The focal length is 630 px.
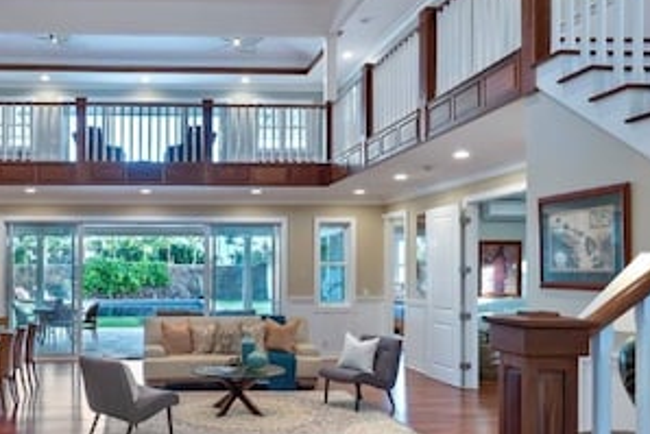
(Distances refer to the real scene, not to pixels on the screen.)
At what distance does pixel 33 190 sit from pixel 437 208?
542 centimetres

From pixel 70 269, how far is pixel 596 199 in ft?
25.8

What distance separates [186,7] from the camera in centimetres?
846

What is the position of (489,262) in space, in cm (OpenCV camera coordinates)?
(282, 86, 1207)

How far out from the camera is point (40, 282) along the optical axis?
9319 millimetres

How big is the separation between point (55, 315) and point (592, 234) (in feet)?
26.0

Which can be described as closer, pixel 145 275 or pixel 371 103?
pixel 371 103

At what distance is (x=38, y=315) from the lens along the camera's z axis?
30.3 ft

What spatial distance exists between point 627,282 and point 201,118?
6721 mm

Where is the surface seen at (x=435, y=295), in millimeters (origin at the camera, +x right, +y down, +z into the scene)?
(1365, 1052, 8685)

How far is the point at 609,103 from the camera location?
3.68m

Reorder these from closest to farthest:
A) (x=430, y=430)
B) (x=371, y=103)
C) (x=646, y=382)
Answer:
(x=646, y=382) < (x=430, y=430) < (x=371, y=103)

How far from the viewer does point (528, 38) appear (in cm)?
423

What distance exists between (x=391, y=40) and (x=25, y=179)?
5072 millimetres

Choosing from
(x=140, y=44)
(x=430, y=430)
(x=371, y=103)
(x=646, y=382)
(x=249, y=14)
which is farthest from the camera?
(x=140, y=44)

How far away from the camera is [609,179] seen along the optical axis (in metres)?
3.83

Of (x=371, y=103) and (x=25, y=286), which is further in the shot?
(x=25, y=286)

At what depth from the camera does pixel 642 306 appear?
185 cm

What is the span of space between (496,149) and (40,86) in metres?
7.88

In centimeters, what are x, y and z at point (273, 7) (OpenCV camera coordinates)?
(-75, -277, 867)

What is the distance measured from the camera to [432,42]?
584cm

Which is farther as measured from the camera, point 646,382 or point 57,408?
point 57,408

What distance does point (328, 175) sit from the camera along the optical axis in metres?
8.26
